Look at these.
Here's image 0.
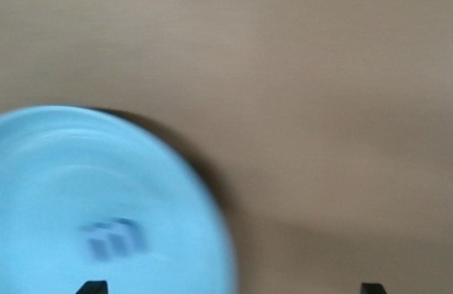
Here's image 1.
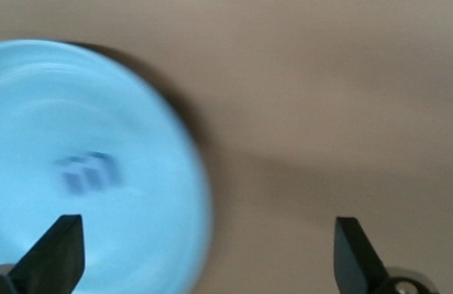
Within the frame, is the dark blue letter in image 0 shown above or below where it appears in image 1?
below
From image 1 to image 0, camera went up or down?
up
